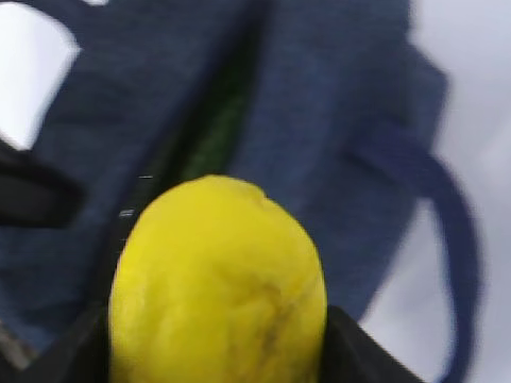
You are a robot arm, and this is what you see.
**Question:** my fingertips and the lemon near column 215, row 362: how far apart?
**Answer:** 22mm

